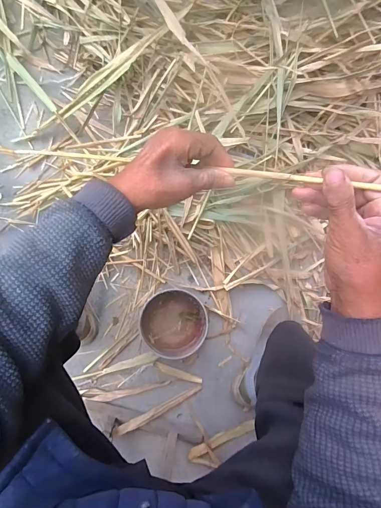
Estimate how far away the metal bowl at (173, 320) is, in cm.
80.4
